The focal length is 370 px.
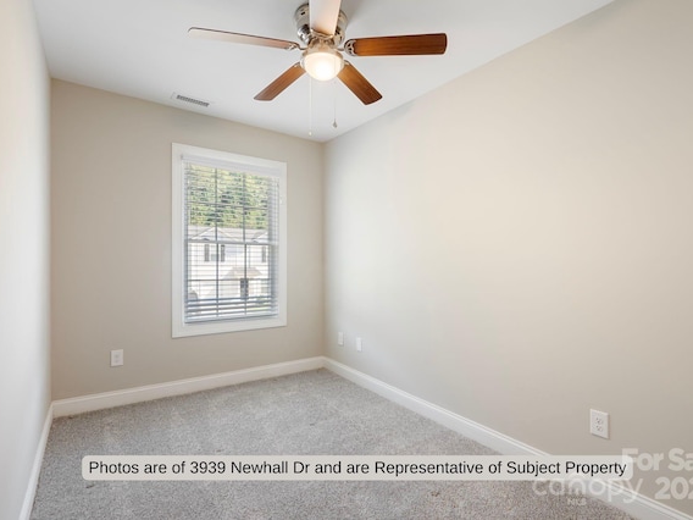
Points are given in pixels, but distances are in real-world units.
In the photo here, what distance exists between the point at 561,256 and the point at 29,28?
3.08m

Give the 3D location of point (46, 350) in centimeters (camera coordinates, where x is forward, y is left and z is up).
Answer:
(262, 209, -63)

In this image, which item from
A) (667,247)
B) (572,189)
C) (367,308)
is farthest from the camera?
(367,308)

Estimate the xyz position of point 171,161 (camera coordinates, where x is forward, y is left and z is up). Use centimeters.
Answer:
(329, 155, 87)

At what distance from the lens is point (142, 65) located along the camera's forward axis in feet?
8.49

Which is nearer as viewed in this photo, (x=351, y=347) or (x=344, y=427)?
(x=344, y=427)

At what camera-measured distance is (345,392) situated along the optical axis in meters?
3.35

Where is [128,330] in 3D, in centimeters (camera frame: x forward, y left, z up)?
(310, 181, -58)

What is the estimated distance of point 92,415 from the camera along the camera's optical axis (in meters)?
2.84

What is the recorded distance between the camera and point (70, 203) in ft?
9.37

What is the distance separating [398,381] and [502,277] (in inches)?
52.9

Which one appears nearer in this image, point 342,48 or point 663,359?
point 663,359

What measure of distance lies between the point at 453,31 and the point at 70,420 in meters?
3.71

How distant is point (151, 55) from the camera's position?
2.46 m

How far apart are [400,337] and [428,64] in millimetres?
2094

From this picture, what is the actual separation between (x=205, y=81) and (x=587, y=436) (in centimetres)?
339

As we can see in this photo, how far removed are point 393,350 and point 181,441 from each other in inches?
67.9

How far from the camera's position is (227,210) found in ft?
11.9

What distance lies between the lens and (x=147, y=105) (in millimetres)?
3174

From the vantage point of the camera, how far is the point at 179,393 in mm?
3294

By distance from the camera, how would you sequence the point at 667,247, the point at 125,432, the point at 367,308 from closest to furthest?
the point at 667,247
the point at 125,432
the point at 367,308

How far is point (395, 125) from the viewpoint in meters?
3.15
